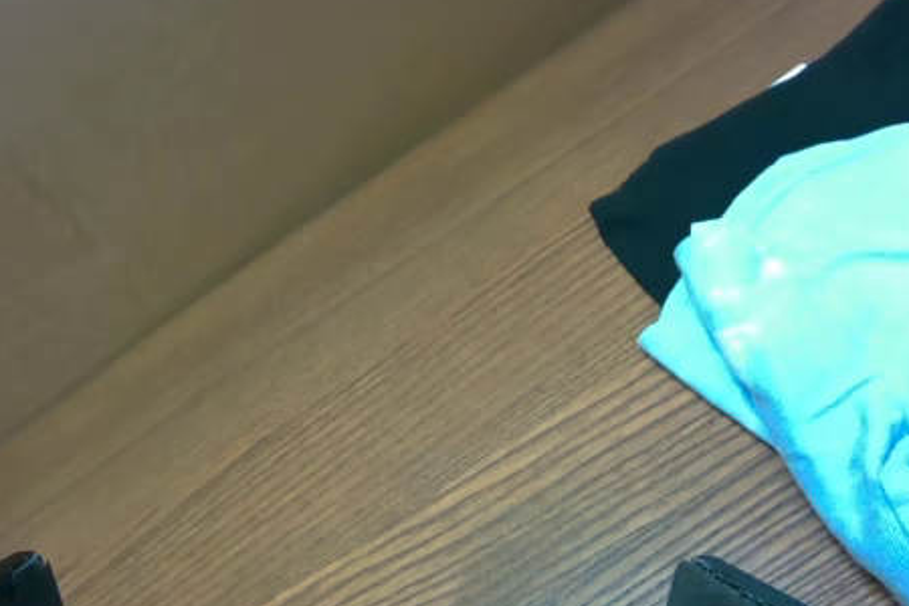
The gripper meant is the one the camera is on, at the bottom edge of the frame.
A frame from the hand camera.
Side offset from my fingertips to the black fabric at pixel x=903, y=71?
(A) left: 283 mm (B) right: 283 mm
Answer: (B) right: 283 mm
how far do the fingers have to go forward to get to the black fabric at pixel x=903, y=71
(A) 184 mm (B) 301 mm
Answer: (B) 301 mm
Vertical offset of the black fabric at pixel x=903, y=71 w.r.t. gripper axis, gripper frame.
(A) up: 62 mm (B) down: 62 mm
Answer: (A) up: 62 mm
